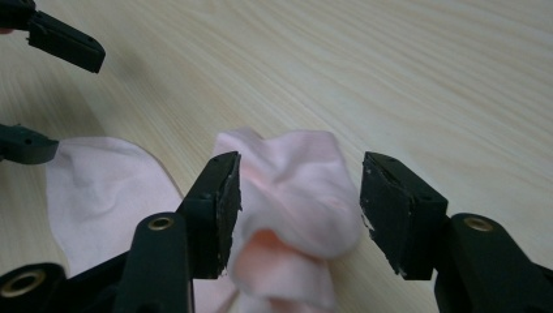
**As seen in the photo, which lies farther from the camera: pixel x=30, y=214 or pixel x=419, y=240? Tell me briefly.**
Pixel x=30, y=214, by depth.

